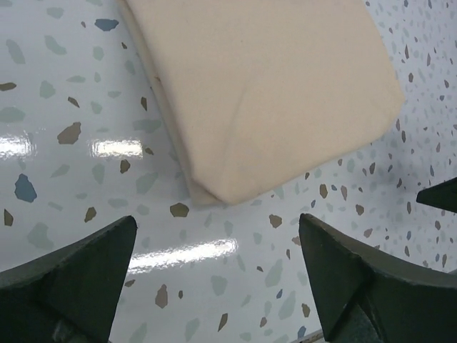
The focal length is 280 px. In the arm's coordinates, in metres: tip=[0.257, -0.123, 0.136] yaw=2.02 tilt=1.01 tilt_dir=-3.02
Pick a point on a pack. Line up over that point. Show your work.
Pack: pixel (271, 93)
Where the gripper would land: (159, 210)
Error right in the picture ~ 0.085 m
Error up in the picture ~ 0.108 m
Picture right, in the arm's axes = (cos(yaw), sin(yaw)) = (cos(2.02), sin(2.02)) = (-0.434, 0.901)
Picture up, in the arm's axes = (-sin(yaw), cos(yaw)) = (-0.901, -0.434)
Move = error right * picture right + error up * picture up = 0.085 * (-0.434, 0.901) + 0.108 * (-0.901, -0.434) = (-0.134, 0.030) m
Goal = tip + move = (0.257, -0.123) + (-0.134, 0.030) = (0.123, -0.093) m
Length of the move = sqrt((-0.134)**2 + 0.030**2) = 0.137 m
Lined up before the move (within 0.02 m)? 0.137 >= 0.02, so no
